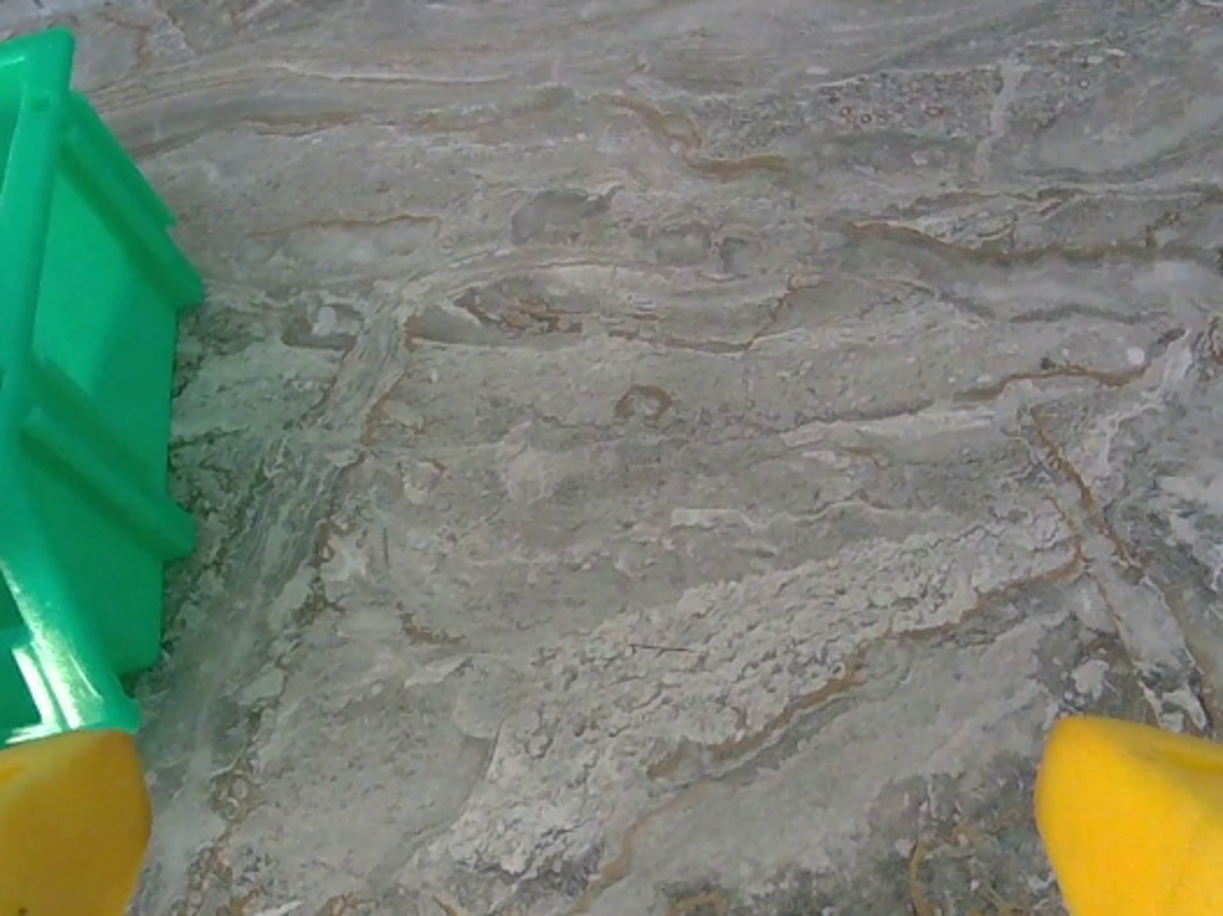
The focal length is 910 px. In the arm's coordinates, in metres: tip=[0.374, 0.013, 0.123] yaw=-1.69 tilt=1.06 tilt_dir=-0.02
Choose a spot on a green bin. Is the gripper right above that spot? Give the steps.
Green bin: pixel (1, 452)
Going straight down, the gripper lands at: (687, 904)
Offset right in the image ≈ -0.117 m
Offset up in the image ≈ 0.070 m
Image right, in the arm's axes = (cos(yaw), sin(yaw)) = (cos(-1.69), sin(-1.69)) = (-0.119, -0.993)
Image up, in the arm's axes = (-sin(yaw), cos(yaw)) = (0.993, -0.119)
Move = offset right * image right + offset up * image up = -0.117 * (-0.119, -0.993) + 0.070 * (0.993, -0.119) = (0.083, 0.108) m
Target = tip + move = (0.374, 0.013) + (0.083, 0.108) = (0.457, 0.121) m
Distance to move = sqrt(0.083^2 + 0.108^2) = 0.136 m
Lined up (within 0.02 m)? 0.136 >= 0.02, so no
